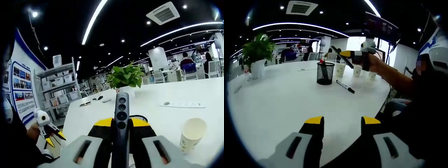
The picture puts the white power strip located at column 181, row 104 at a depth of 0.27m.
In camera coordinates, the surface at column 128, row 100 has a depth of 0.13m.
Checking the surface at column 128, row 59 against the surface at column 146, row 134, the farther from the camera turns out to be the surface at column 128, row 59.
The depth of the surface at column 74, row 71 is 2.17m.
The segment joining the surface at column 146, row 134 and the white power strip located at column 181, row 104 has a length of 0.40m.
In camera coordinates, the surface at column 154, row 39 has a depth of 3.02m.
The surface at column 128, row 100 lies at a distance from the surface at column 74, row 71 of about 2.41m.
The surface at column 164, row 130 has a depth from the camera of 0.19m.
